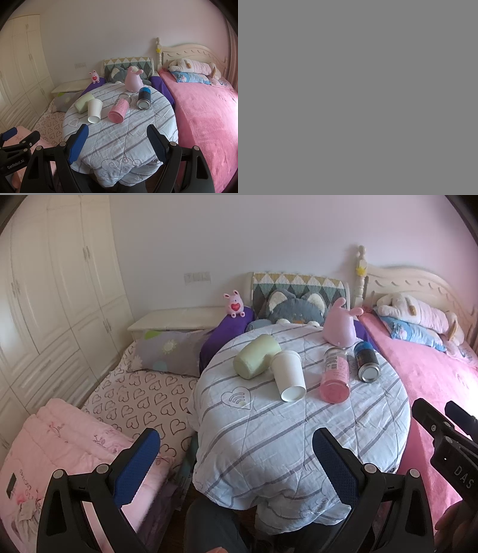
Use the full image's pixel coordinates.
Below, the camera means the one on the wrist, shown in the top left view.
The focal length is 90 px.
[request] I want to know how far the pink jar located at x=119, y=109 is from the camera. (Unit: m) Tell me briefly.
[reply] I'd say 0.35 m.
[request] By what amount is the blue can located at x=144, y=98 deeper than the round table located at x=104, y=145 in m? Tell me briefly.
[reply] The blue can located at x=144, y=98 sits 0.10 m further back.
[request] Say how far the green cup located at x=83, y=102 is from the blue can located at x=144, y=98. (Unit: m) Tell me briefly.
[reply] I'd say 0.28 m.
[request] At what distance from the camera does the green cup located at x=83, y=102 appear in m? Tell me briefly.
[reply] About 0.43 m.
[request] Say which is nearer to the lens: point x=151, y=147 or point x=90, y=34. Tell me briefly.
[reply] Point x=151, y=147 is in front.
[request] Estimate the real-world distance between the round table located at x=104, y=145 and the pink jar located at x=119, y=109. (Unit: m) Tell me briefly.
[reply] It's about 0.15 m.
[request] how far away is point x=115, y=40 from the camera in this shot
(Unit: m) Tell me briefly.
[reply] Depth: 1.15 m.
